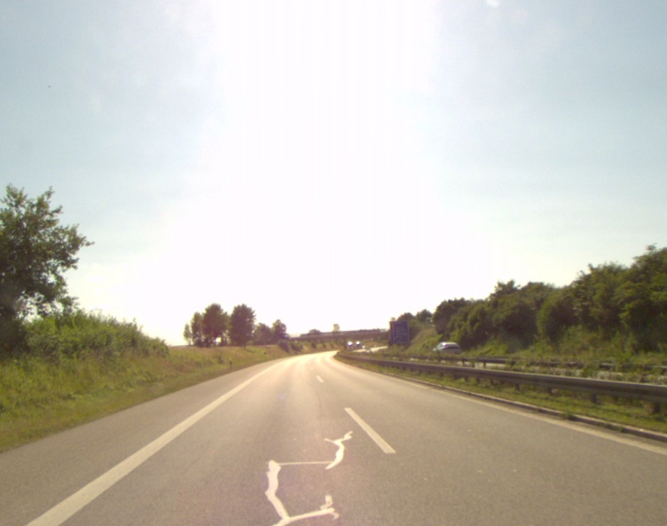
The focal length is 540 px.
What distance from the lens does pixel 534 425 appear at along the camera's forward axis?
11042 millimetres

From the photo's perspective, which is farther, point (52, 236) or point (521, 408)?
point (52, 236)

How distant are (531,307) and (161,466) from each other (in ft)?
190

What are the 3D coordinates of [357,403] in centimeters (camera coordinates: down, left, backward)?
(419, -65, -1570)

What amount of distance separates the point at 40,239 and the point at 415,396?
17797 mm

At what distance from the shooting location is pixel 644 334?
37.3 meters

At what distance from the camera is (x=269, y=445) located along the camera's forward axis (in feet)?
29.2

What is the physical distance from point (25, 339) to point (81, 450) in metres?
14.7

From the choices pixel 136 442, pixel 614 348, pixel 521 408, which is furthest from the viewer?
pixel 614 348

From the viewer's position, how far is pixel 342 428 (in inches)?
429

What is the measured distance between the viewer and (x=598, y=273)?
4854 cm

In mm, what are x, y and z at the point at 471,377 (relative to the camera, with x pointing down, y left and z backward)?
(3963, -4585, -18502)

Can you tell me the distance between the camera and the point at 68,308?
2438cm

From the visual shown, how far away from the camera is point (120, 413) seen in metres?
13.8

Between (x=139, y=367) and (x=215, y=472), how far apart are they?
26.5 meters

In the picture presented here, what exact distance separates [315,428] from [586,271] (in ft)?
152

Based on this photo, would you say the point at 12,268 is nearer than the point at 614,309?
Yes

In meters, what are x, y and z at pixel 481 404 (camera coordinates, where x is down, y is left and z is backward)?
(3.99, -4.05, -15.06)

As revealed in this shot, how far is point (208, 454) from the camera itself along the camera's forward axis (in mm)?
8298

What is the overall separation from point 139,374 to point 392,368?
15.7 m

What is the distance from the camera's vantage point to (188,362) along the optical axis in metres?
47.0

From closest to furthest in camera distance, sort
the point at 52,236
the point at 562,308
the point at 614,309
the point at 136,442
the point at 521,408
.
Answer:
the point at 136,442, the point at 521,408, the point at 52,236, the point at 614,309, the point at 562,308
